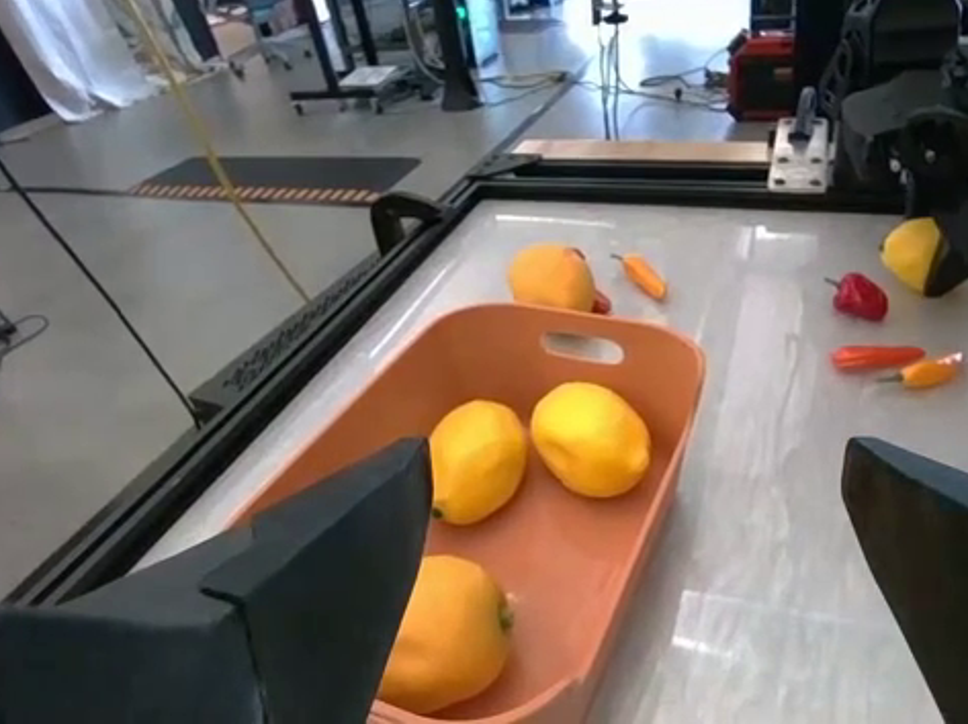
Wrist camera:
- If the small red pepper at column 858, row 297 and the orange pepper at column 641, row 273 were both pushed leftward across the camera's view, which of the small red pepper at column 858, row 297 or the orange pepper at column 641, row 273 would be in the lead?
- the orange pepper
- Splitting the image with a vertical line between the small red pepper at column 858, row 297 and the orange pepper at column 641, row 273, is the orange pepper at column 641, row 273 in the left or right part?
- left
